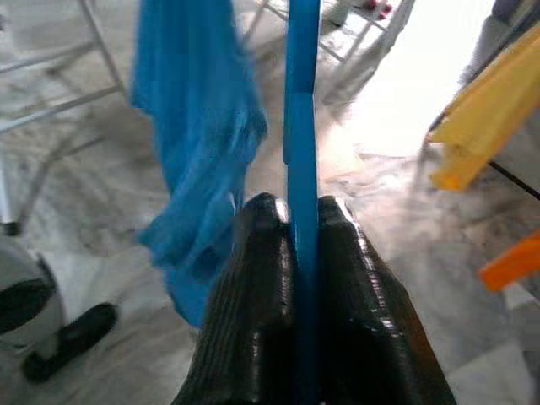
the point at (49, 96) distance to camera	41 inches
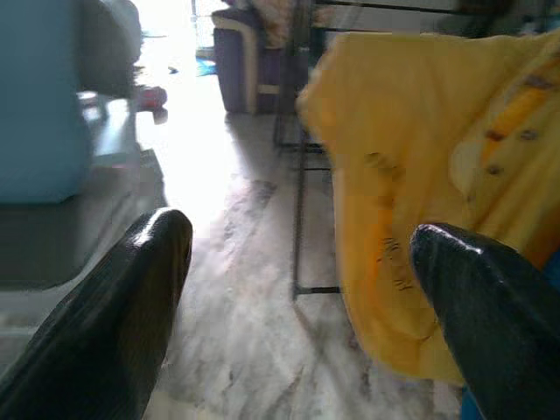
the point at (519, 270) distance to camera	3 inches
